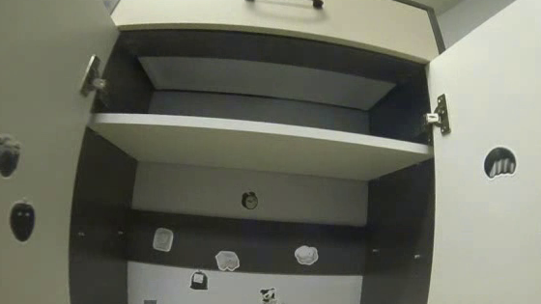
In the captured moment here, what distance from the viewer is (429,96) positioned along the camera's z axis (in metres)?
0.415

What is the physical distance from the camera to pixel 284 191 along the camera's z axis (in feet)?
1.920

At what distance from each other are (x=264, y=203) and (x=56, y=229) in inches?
14.87

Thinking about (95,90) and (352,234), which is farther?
(352,234)

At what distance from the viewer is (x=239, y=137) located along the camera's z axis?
40.8cm

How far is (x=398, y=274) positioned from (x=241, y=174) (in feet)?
1.156

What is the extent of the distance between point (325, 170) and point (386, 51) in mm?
260

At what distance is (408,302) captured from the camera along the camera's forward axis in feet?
1.201

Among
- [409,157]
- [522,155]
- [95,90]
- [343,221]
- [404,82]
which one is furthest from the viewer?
[343,221]

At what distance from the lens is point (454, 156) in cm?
34.2

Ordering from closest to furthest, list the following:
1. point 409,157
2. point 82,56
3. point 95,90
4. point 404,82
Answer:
point 82,56 → point 95,90 → point 409,157 → point 404,82

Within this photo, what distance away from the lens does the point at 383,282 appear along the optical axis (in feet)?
1.497

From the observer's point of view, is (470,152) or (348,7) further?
(348,7)

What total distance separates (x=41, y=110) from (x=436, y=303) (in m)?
0.516

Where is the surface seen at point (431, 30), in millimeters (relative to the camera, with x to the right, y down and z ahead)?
(261, -245, 434)

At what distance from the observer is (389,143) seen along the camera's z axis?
0.394 m

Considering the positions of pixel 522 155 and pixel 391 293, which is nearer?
pixel 522 155

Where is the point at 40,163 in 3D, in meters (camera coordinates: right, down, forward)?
(-0.233, 0.002, 0.250)

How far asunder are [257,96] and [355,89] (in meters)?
0.202

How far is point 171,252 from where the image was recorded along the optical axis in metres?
0.538

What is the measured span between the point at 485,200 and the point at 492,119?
10.5 cm

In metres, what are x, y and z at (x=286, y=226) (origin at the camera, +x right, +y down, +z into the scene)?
(0.030, 0.158, 0.564)

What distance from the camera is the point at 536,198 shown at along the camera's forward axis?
204mm
